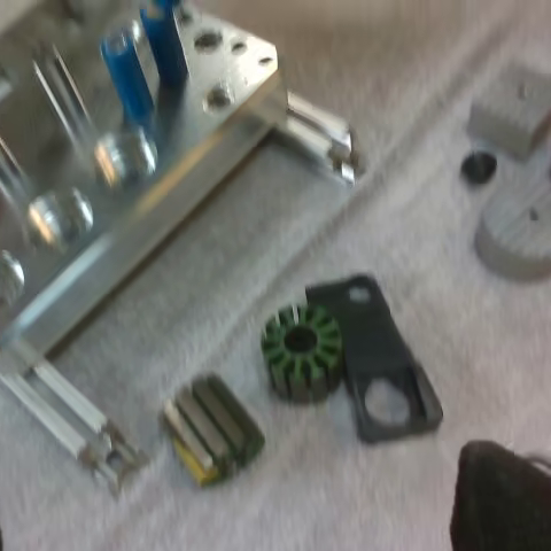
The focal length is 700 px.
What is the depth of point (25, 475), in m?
0.384
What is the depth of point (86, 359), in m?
0.411
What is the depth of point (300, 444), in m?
0.363
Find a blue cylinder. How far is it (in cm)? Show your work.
Position in the image: (118, 46)
Edge pixels: (113, 33), (142, 122)
Apparent size = √((142 - 113)² + (122 - 33)²) = 94 px
Actual size ≈ 5.3 cm
Distance from the camera = focal length · actual size / apparent size = 700 · 5.3 / 94 = 39.5 cm
